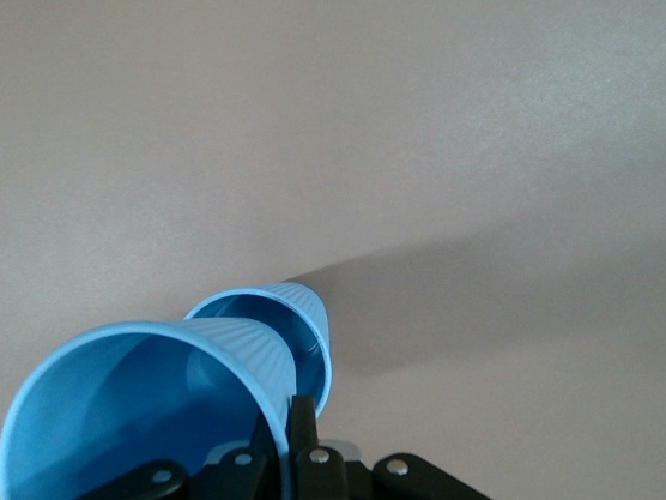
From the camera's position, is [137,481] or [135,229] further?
[135,229]

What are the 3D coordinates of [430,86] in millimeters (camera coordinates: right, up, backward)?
(64, 107, -306)

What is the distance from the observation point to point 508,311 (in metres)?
0.32

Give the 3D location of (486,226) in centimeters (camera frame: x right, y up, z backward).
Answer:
(10.3, 1.6, -31.2)

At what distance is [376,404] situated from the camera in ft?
1.09

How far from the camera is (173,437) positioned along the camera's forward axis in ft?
0.59

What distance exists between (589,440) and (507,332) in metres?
0.09

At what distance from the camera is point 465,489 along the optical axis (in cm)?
10.3

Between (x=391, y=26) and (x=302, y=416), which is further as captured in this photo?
(x=391, y=26)

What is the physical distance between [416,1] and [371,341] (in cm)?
22.8

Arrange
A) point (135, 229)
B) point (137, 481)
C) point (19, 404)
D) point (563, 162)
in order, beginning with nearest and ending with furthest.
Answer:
1. point (137, 481)
2. point (19, 404)
3. point (563, 162)
4. point (135, 229)

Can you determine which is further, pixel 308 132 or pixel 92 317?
pixel 92 317

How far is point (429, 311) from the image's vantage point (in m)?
0.32

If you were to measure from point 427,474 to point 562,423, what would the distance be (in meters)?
0.26

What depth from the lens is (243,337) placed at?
0.595 ft

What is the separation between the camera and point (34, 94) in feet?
1.09

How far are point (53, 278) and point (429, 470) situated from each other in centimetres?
33.5

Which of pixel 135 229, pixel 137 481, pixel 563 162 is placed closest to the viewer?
pixel 137 481

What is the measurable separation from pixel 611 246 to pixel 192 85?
0.30 m

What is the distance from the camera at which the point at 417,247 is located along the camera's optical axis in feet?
1.04

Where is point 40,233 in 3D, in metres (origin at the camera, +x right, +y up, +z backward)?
(-0.222, 0.013, -0.343)

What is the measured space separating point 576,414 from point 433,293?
12.8 centimetres

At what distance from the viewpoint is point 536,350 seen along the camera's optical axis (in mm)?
317
